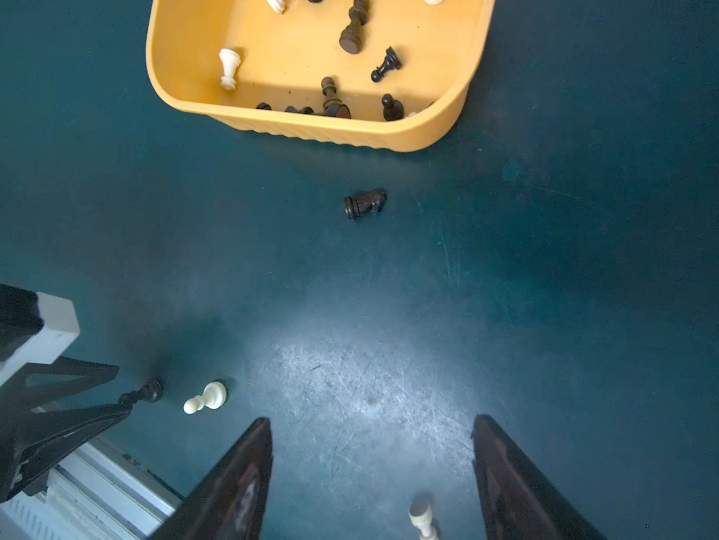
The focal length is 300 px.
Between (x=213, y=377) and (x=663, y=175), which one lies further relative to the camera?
(x=213, y=377)

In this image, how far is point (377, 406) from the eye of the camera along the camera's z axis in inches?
9.31

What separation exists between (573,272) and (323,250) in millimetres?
182

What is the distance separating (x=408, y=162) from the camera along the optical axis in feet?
0.775

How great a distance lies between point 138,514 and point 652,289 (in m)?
0.471

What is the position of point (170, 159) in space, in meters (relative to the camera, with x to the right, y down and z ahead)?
(-0.194, -0.106, 0.312)

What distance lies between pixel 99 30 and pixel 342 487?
20.72 inches

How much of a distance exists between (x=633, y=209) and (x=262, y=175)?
0.281 metres

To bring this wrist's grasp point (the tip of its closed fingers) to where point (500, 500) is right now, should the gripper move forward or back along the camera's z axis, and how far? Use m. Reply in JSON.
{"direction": "back", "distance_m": 0.017}

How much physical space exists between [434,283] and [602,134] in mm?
142

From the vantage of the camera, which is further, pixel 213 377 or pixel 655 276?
pixel 213 377

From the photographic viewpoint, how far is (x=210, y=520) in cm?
6.2

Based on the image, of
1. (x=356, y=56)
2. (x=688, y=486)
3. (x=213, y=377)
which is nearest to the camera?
(x=688, y=486)

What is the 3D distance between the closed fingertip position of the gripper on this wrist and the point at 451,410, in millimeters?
147

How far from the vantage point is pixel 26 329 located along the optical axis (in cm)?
18.6

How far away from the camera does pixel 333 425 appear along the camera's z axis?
247mm

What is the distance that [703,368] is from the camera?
6.98 inches

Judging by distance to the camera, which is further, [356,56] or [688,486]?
[356,56]

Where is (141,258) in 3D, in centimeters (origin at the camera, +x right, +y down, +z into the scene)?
(-22.9, -1.1, 31.9)

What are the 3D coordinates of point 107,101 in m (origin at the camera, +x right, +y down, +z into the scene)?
(-0.287, -0.179, 0.345)

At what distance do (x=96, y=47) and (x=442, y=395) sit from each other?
1.682 feet

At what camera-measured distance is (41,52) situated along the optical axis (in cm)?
38.5

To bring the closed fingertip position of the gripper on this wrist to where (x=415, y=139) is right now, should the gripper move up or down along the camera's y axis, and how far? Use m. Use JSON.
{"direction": "up", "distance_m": 0.127}

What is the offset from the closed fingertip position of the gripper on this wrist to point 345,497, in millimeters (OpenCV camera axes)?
(-12, 118, 146)

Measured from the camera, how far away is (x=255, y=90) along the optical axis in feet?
0.903

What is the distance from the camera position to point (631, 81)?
193mm

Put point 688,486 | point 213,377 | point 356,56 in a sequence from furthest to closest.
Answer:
1. point 213,377
2. point 356,56
3. point 688,486
